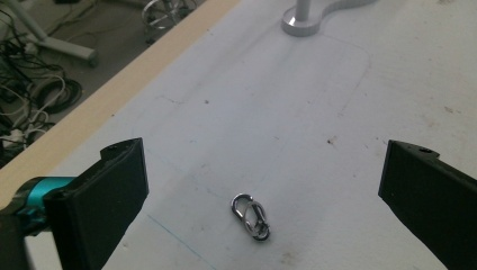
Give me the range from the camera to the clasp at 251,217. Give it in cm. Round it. About 23 cm from the camera.
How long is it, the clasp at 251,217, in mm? Estimated 49 mm.
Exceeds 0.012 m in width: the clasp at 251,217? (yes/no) yes
